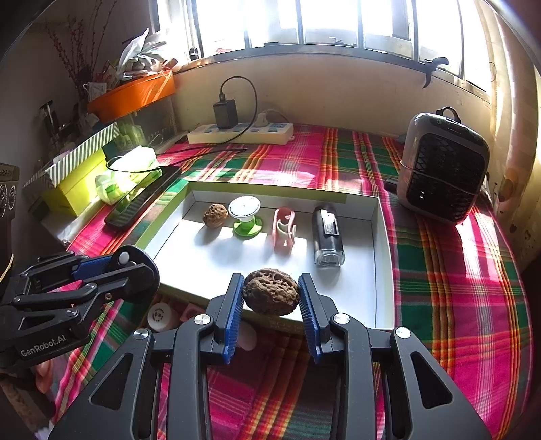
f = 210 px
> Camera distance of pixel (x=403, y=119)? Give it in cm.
It's 37.5 cm away.
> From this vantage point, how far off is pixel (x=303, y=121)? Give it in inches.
About 18.8 in.
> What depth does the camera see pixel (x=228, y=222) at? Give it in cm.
Estimated at 24.7 cm.
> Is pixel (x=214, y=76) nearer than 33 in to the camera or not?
Yes.
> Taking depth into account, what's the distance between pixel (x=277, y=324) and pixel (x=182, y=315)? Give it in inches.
Around 3.1 in.
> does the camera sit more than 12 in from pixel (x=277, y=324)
No.
